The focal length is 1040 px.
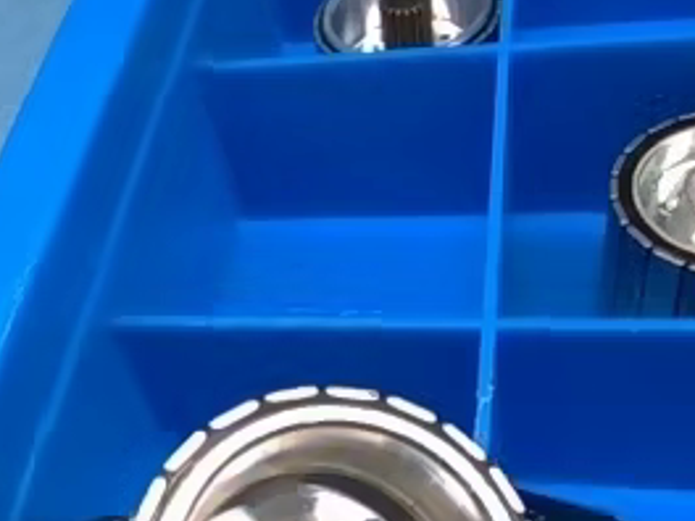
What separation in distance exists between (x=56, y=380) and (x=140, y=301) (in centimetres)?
2.9

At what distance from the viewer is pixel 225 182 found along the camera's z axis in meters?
0.20

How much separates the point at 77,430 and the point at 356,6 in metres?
0.11

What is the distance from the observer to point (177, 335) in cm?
14.1

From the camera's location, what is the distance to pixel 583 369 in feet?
0.45

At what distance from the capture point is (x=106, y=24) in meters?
0.16

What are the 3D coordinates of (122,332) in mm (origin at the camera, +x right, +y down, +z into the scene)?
(-31, 10, 142)

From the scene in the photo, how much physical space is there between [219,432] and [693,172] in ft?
0.32

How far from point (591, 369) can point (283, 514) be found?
0.06 meters

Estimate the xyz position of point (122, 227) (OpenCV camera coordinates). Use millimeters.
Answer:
(-32, -5, 147)

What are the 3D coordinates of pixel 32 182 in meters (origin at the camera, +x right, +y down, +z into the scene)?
(-0.041, -0.010, 0.135)

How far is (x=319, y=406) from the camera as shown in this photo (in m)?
0.10

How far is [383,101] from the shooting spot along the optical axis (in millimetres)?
181

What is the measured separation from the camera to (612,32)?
222 mm

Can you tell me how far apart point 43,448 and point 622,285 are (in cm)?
9.4

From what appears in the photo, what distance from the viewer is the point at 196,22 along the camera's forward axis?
181 mm

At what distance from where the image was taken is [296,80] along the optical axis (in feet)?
0.59
